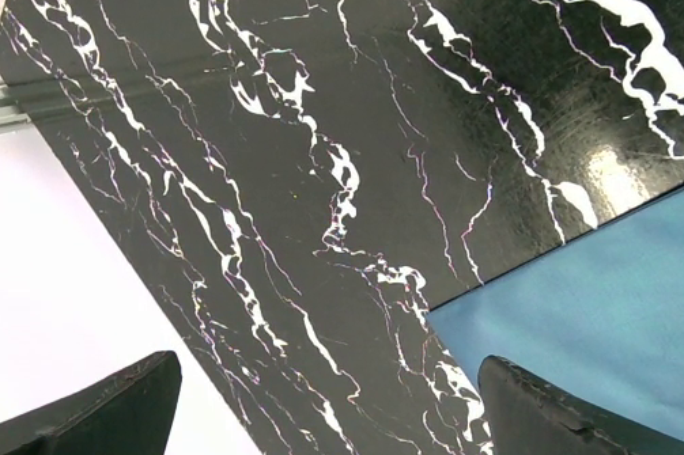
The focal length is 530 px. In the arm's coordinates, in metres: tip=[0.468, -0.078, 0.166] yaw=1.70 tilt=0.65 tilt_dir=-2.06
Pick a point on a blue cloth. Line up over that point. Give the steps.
Blue cloth: pixel (641, 317)
Going straight down, the gripper lands at: (496, 208)
Gap right in the picture ≈ 0.075 m
Gap up in the picture ≈ -0.037 m
Picture right, in the arm's axes = (cos(yaw), sin(yaw)) = (cos(1.70), sin(1.70)) = (-0.129, 0.992)
Picture up, in the arm's axes = (-sin(yaw), cos(yaw)) = (-0.992, -0.129)
Move = gap right × picture right + gap up × picture up = 0.075 × (-0.129, 0.992) + (-0.037) × (-0.992, -0.129) = (0.027, 0.079) m
Target = tip + move = (0.468, -0.078) + (0.027, 0.079) = (0.495, 0.001) m
Length of the move = √(0.027² + 0.079²) = 0.083 m
Lined up before moving (within 0.02 m)? 0.083 ≥ 0.02, so no
